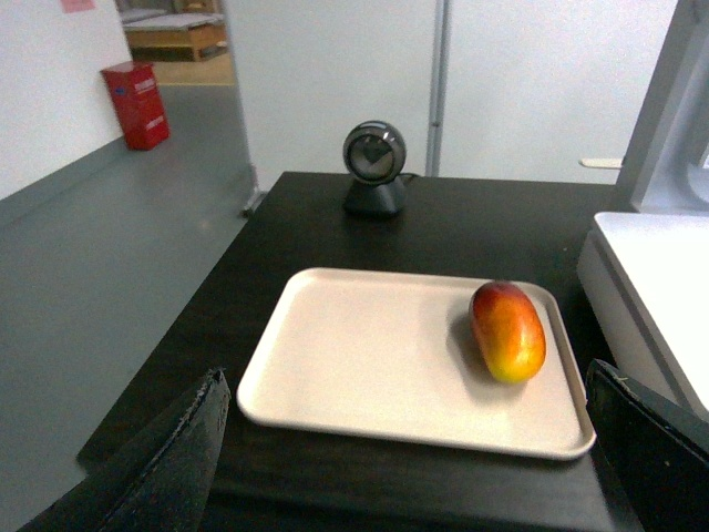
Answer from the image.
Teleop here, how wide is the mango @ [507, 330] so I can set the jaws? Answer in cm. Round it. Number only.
6
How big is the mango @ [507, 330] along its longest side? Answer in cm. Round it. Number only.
10
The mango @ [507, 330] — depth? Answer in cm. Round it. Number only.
39
